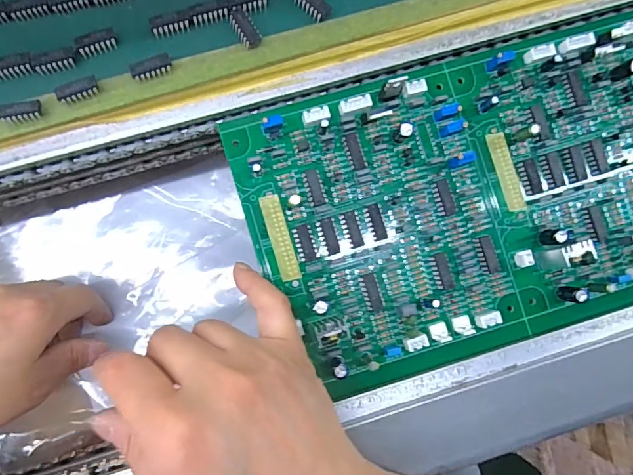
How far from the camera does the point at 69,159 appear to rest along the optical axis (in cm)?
21.0

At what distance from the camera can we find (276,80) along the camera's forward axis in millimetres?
217

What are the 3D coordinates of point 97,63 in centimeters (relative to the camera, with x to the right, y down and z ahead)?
(-10.3, -8.1, 19.5)

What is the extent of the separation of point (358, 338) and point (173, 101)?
0.482 ft

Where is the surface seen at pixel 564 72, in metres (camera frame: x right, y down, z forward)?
(0.129, -0.086, 0.243)

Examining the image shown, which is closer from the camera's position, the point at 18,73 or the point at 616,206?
the point at 18,73

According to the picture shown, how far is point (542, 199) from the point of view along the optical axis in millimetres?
235

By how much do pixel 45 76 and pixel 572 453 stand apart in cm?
87.2

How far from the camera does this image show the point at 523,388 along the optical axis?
0.704ft

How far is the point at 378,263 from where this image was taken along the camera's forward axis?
223 millimetres

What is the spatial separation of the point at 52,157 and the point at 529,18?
9.97 inches

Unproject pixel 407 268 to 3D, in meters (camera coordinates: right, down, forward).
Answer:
(0.045, 0.016, 0.225)

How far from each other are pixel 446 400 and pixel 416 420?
0.056ft

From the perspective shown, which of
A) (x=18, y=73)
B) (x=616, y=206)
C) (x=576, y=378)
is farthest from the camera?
(x=616, y=206)

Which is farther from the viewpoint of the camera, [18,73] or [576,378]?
[576,378]

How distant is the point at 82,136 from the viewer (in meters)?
0.201

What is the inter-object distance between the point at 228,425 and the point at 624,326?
20.2cm

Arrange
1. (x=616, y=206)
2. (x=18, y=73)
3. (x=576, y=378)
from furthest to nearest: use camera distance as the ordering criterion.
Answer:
(x=616, y=206)
(x=576, y=378)
(x=18, y=73)

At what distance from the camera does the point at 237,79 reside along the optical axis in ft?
0.683

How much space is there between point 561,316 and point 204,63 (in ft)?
0.718

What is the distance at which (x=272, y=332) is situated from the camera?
18.6cm

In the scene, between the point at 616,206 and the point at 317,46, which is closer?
the point at 317,46

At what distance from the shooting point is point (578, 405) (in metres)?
0.217
